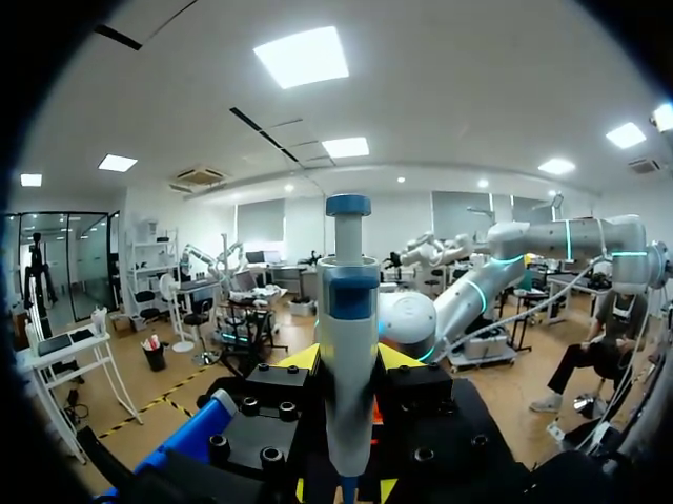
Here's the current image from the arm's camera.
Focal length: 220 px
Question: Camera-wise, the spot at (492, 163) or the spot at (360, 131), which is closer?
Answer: spot at (360, 131)

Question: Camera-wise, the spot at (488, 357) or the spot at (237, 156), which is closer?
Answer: spot at (488, 357)

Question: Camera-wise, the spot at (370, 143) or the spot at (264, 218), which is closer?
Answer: spot at (370, 143)

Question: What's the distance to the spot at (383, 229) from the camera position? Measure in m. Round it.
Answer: 5.0

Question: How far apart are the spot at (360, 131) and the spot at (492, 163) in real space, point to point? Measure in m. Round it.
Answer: 2.3

